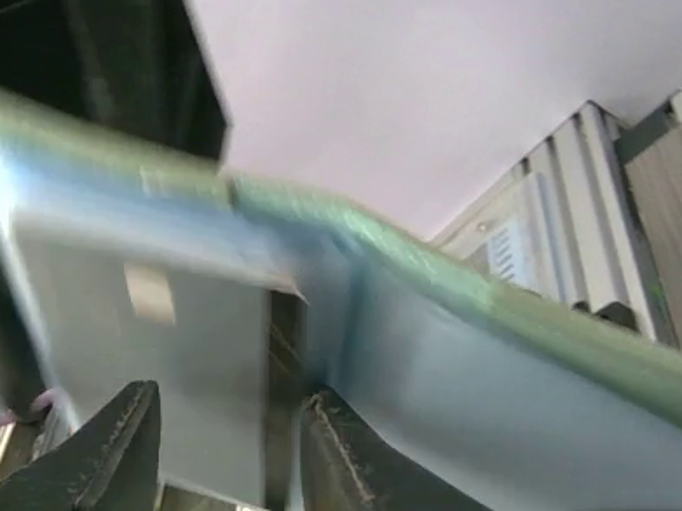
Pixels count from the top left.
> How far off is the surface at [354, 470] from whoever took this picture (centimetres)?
roughly 9.5 centimetres
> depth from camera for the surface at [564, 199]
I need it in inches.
roughly 25.3 inches
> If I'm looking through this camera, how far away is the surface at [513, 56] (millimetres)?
roughly 646 millimetres
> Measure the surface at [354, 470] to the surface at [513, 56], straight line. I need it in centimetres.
roughly 59.8 centimetres
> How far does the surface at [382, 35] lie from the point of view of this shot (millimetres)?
roughly 634 millimetres
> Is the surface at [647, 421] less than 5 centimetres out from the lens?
no
